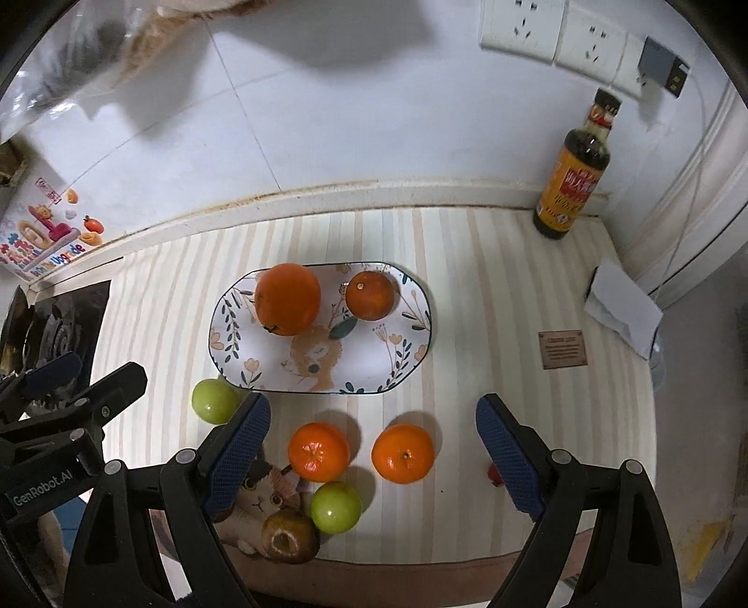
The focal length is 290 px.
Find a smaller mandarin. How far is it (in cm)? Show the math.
Position in the image: (370, 295)
Endpoints: (352, 314), (390, 276)
Size in pixels = √((390 - 352)² + (314 - 276)²) = 54 px
True size ≈ 6.0 cm
Depth = focal length · true size / size in pixels = 290 · 6.0 / 54 = 32.2 cm
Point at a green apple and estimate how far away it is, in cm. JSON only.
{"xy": [335, 507], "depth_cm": 23.6}
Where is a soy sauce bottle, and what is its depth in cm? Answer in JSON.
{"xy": [573, 177], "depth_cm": 26.1}
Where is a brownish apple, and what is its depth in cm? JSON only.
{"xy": [290, 533], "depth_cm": 22.0}
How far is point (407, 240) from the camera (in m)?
0.392
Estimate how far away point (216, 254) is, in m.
0.422
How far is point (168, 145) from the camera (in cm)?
26.9
